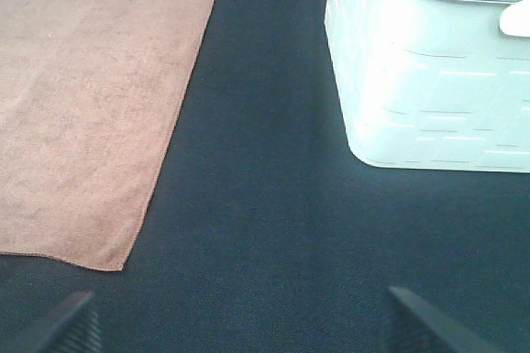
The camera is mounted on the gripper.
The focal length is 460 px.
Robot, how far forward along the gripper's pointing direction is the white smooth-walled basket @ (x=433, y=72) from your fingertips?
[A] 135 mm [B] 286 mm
B

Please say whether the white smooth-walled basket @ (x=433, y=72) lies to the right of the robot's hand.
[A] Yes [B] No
A

